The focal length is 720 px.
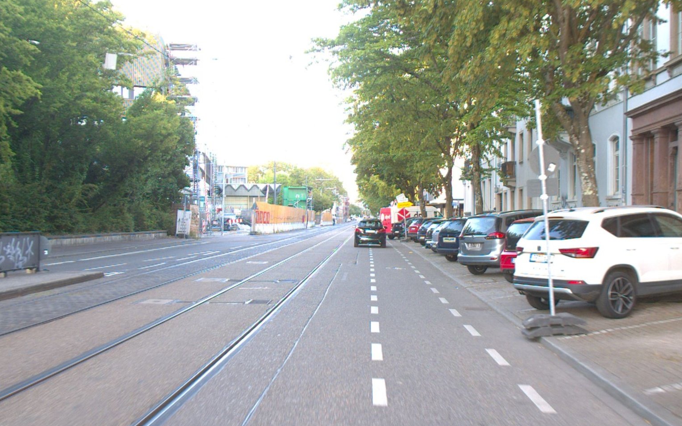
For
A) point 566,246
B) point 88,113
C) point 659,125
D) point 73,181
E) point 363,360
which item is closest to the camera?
point 363,360

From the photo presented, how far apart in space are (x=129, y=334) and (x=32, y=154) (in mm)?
30342

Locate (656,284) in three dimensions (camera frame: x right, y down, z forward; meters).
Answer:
(4.90, 1.06, 11.21)

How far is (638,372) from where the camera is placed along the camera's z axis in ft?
22.4

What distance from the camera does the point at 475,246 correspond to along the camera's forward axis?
63.1 feet

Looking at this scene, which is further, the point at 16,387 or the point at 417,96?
the point at 417,96

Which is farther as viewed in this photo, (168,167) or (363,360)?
(168,167)

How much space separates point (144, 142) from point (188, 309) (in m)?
29.9

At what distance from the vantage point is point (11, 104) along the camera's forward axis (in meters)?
27.7

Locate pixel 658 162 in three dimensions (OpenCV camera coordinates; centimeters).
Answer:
(979, -148, 2232)

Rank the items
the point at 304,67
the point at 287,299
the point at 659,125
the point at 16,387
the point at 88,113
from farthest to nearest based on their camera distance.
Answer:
the point at 88,113 > the point at 304,67 > the point at 659,125 > the point at 287,299 > the point at 16,387

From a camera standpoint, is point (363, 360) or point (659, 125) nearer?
point (363, 360)

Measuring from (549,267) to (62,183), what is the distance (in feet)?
99.7

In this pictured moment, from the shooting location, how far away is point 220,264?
22.4 m

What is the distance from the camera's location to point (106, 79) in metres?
37.3

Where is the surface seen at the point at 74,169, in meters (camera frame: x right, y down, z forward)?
(-13.53, -2.12, 36.78)

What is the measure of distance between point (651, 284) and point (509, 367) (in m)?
4.82

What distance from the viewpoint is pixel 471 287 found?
16.1 m

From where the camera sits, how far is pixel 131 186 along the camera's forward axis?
1676 inches

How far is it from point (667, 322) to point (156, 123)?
112 feet

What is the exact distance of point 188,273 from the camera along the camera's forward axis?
18648 mm

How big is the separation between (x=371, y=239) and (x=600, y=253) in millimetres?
29281

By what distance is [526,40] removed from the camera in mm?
12757
